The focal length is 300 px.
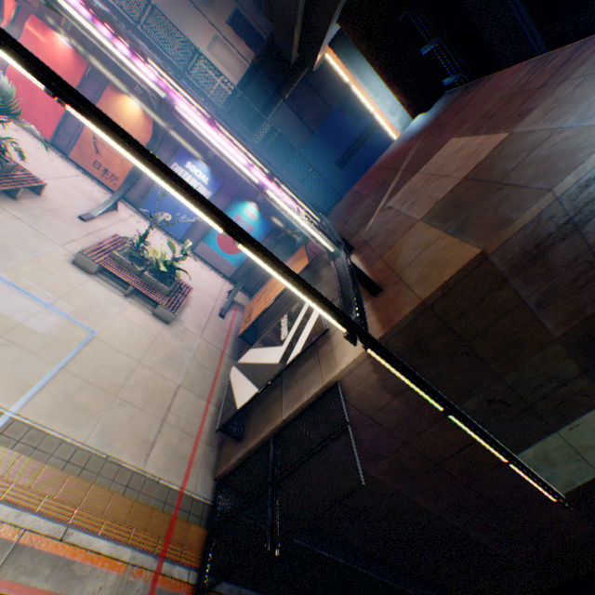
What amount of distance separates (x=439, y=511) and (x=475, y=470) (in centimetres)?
213

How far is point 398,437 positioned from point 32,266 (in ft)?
39.8

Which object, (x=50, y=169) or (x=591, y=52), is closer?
(x=591, y=52)

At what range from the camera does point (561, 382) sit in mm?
7570

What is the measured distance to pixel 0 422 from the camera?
20.2ft

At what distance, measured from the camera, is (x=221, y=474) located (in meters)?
8.46

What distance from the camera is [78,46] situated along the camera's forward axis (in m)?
13.5

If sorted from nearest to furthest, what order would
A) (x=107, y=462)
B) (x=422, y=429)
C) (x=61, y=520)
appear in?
1. (x=61, y=520)
2. (x=107, y=462)
3. (x=422, y=429)

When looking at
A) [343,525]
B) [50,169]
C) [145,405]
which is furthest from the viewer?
[50,169]

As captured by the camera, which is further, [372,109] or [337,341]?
[372,109]

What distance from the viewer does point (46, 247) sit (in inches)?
405

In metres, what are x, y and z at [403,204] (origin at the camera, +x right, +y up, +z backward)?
(3.61, 3.17, -10.09)

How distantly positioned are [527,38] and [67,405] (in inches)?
737

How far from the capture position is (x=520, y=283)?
6281 mm

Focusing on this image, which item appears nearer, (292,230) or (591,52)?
(591,52)

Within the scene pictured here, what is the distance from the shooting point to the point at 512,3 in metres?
10.3

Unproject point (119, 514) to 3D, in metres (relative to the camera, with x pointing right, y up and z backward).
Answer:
(-3.85, -4.70, -6.44)

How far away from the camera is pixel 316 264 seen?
1330 cm

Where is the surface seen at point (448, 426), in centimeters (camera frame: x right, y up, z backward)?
(409, -349, -805)

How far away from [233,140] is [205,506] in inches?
414

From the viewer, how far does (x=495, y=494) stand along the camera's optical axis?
31.2 ft

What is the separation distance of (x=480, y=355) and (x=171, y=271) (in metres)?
10.9

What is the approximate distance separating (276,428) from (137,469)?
353 cm
